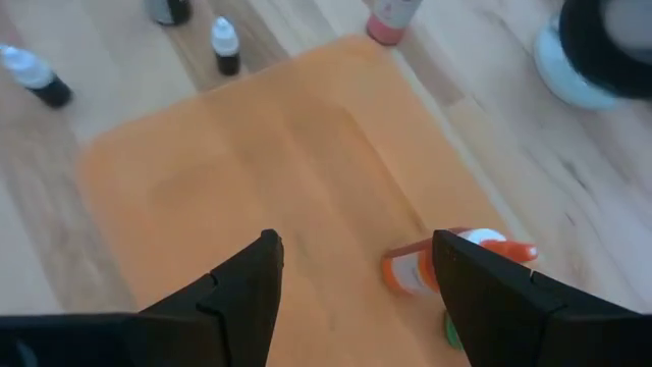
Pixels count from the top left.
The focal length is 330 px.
Question: If I want the fingers aimed exactly at the orange-tipped bottle located at (x=405, y=263), how do I shift them without going forward? I need it in centimeters. Round it.
Answer: Right: 4 cm and down: 6 cm.

Question: Is the gripper going to be short of the tiny white-capped bottle located at (x=31, y=70) even after moving 20 cm in the direction it points? (Y/N)
Answer: N.

Question: Which direction and how far sideways to align the fingertips with the tiny white-capped bottle located at (x=31, y=70)? I need it in centimeters. Round it.
Answer: Left: 19 cm.

Question: Vertical misalignment, gripper frame, to the tiny white-capped bottle located at (x=31, y=70): how much and which way? I need it in centimeters. Round it.
Answer: Up: 5 cm.

Question: Given the gripper's current pointing direction, how far ahead of the fingertips is the orange-tipped bottle located at (x=405, y=263)? I need it in centimeters. Round it.
Answer: 8 cm.

